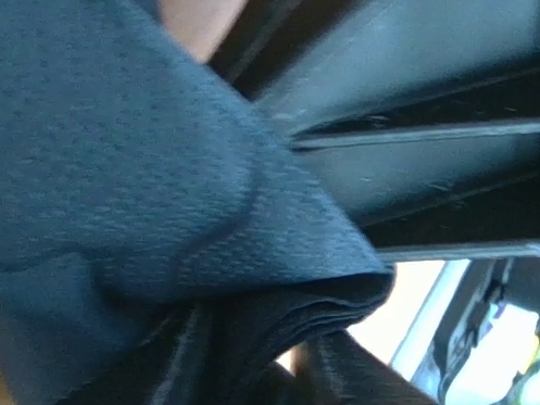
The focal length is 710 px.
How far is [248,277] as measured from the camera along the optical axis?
0.351 ft

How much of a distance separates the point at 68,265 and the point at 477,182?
0.07 m

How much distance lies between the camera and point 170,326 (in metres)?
0.11

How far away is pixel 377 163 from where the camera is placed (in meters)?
0.11

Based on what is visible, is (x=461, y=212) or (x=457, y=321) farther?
(x=457, y=321)

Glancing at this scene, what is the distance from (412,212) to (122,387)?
0.186 ft

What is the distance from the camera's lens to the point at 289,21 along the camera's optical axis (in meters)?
0.10

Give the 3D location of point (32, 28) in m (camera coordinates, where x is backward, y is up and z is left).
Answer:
(-0.083, 0.021, 0.028)

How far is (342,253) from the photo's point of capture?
0.11 metres

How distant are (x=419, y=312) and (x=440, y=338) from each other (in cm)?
5.5

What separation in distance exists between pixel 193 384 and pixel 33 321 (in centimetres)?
2.6

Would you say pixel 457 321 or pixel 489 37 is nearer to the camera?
pixel 489 37

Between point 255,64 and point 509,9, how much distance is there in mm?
36

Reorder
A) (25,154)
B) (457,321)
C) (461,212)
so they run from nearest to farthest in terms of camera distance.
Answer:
1. (25,154)
2. (461,212)
3. (457,321)

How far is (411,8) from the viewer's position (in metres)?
0.10

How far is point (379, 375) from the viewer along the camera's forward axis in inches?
3.74

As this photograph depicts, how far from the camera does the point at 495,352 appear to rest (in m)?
0.50

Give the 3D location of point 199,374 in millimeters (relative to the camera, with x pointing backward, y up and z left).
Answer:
(-106, -26, 11)

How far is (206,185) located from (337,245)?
0.02m

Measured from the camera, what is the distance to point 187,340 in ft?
0.34

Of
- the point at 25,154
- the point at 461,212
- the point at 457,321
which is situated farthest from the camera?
the point at 457,321

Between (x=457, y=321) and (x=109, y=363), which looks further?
(x=457, y=321)

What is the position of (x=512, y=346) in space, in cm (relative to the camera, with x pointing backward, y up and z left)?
(-52.1, -10.7, -17.8)
